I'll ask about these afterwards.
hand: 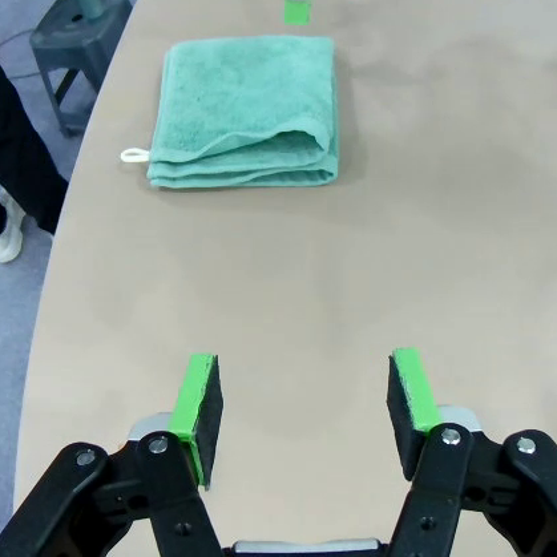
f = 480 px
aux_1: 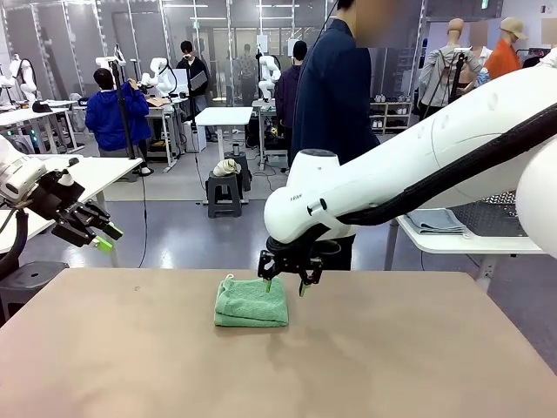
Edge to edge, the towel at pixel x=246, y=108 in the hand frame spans 172 mm.
